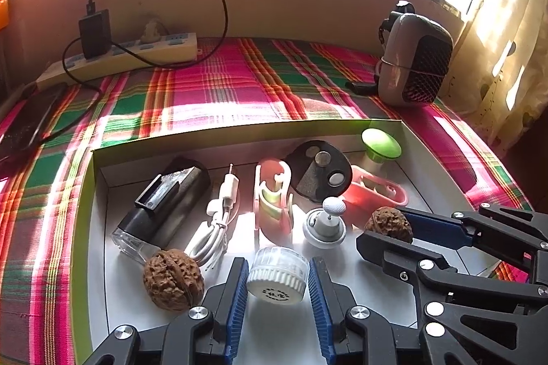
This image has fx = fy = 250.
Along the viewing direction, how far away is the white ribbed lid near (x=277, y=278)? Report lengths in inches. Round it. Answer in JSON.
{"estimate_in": 4}
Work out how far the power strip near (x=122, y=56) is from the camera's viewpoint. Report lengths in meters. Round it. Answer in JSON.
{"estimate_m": 0.25}
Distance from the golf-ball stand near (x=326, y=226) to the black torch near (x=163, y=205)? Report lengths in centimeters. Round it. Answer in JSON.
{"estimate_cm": 9}
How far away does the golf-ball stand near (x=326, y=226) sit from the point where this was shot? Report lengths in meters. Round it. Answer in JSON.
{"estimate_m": 0.14}
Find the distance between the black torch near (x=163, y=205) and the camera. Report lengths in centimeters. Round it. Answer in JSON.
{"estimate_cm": 12}
